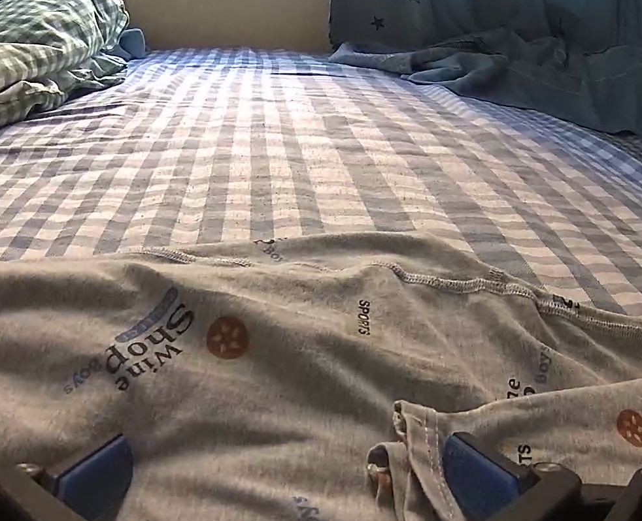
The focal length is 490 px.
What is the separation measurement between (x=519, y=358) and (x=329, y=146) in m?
0.31

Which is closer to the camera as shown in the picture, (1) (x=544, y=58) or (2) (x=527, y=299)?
(2) (x=527, y=299)

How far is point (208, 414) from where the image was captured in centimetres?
14.5

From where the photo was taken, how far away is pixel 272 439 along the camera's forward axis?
5.68 inches

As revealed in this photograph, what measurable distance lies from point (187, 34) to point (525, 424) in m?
1.21

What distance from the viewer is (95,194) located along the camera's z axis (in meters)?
0.32

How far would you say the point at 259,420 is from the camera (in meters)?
0.15

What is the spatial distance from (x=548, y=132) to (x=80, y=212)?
68.6 cm

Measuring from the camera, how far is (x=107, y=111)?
0.53m

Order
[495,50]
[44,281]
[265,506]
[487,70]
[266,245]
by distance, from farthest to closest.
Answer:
[495,50]
[487,70]
[266,245]
[44,281]
[265,506]

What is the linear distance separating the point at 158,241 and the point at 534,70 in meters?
1.10

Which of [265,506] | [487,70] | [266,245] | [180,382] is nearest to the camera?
[265,506]

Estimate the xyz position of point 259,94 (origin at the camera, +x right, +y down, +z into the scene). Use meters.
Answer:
(-0.081, -0.233, 0.643)

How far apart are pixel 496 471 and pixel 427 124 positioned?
0.55m

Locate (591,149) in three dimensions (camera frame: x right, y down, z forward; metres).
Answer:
(0.412, -0.180, 0.647)

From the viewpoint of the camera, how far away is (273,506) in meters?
0.12

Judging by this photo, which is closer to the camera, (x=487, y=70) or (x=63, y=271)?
(x=63, y=271)

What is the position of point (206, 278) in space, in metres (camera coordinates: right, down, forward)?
(-0.046, 0.007, 0.191)

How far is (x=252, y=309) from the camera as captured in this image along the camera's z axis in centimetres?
17.9

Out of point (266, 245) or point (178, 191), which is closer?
point (266, 245)

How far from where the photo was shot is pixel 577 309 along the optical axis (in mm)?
215

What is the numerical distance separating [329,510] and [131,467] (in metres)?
0.06

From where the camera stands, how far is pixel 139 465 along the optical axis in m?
0.13
